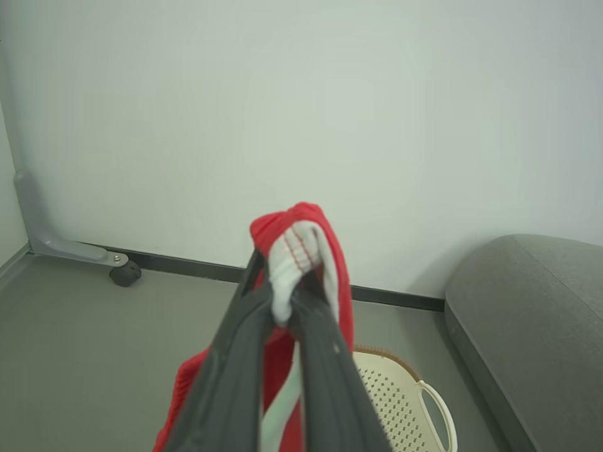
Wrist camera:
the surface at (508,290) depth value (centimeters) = 63.0
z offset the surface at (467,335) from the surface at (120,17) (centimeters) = 20.3
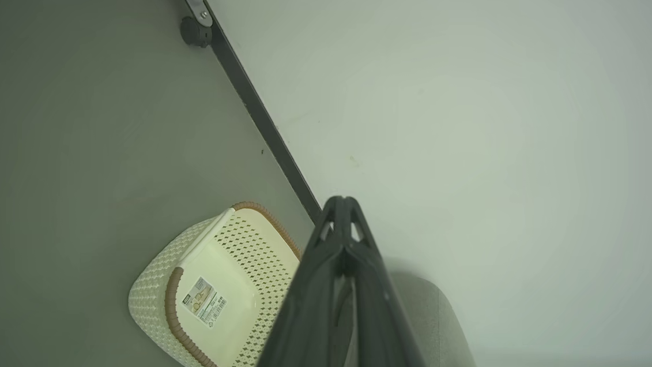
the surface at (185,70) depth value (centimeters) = 65.2
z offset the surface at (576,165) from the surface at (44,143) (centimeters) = 15.5
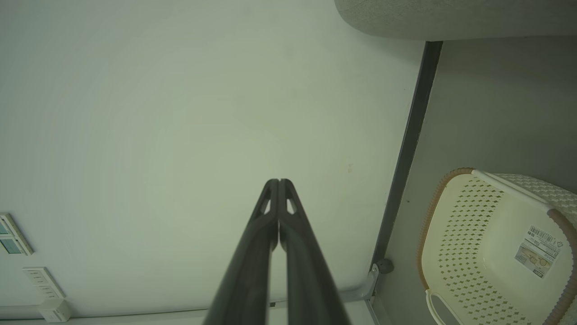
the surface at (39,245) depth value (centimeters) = 66.9
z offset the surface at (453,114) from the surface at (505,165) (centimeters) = 11.1
